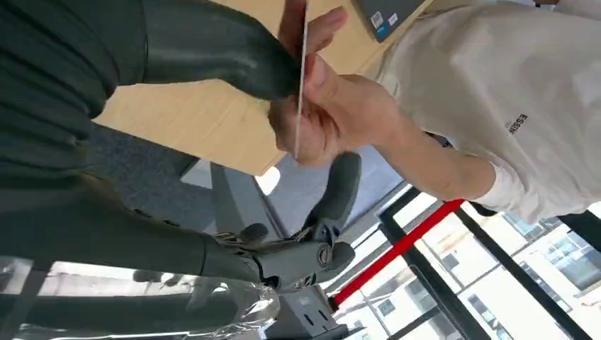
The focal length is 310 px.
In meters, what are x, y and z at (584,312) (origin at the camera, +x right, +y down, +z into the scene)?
(2.118, 1.046, 2.280)

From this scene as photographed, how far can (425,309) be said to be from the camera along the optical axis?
3004mm

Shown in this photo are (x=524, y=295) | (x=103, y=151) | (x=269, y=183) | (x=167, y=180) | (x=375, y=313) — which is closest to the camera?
(x=103, y=151)

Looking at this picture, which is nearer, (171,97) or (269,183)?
(171,97)

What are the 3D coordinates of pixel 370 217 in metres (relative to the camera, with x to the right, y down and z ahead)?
(0.784, 0.507, 3.482)

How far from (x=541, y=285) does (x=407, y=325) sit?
1228mm

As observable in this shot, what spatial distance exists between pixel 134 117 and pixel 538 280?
3.16m

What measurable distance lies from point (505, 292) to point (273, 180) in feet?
7.35

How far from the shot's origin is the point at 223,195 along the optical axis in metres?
1.42

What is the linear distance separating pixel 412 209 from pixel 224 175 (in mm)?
2561

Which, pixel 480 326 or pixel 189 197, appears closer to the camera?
pixel 189 197

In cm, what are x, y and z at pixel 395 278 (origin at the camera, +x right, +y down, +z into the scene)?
(100.4, 112.2, 324.5)

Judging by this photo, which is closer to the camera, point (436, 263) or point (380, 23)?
point (380, 23)

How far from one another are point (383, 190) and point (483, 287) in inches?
48.75

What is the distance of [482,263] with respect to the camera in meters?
2.77

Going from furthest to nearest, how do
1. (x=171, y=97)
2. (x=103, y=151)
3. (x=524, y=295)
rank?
(x=524, y=295) → (x=103, y=151) → (x=171, y=97)

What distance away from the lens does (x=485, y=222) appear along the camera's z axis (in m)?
2.85

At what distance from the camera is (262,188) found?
6.575 feet

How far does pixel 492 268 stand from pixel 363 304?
1344 mm

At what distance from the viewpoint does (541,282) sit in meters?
2.47

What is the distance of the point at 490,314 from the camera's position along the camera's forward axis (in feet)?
8.58

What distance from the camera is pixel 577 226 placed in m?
2.29

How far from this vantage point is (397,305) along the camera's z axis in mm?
3169
